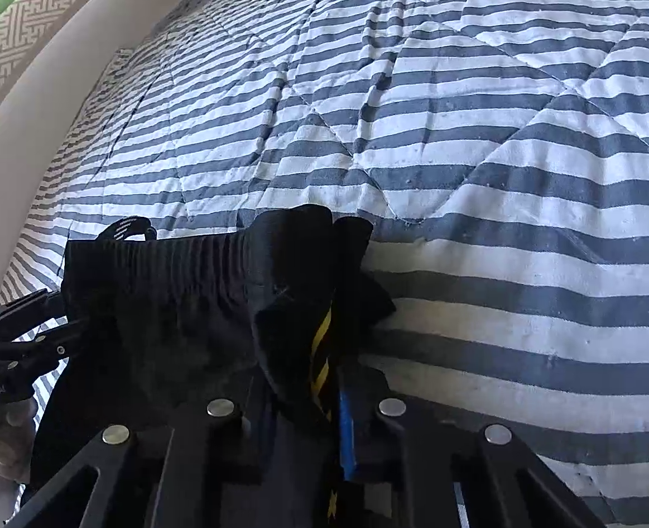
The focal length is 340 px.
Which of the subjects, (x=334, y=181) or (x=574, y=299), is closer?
(x=574, y=299)

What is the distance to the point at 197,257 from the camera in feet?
0.513

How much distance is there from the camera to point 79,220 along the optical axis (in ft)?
0.979

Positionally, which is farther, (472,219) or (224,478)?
(472,219)

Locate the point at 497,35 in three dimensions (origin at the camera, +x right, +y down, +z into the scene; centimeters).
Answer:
(9.5, -11.9, 13.5)

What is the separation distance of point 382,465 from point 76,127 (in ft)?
2.538

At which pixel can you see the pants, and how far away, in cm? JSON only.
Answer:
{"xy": [191, 289], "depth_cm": 15.8}

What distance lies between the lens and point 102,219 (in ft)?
0.870

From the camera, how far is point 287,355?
9.5cm

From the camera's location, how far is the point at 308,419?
9.8 cm

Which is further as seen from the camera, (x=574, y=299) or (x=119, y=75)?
(x=119, y=75)

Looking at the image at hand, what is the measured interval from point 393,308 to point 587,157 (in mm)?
96

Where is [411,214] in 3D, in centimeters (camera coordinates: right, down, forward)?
(3.3, -1.8, 12.7)

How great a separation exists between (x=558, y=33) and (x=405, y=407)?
7.43 inches

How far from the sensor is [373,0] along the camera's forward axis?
20.0 centimetres

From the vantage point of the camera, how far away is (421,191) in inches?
5.04

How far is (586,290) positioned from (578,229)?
2.1 cm

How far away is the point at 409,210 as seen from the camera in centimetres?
12.8
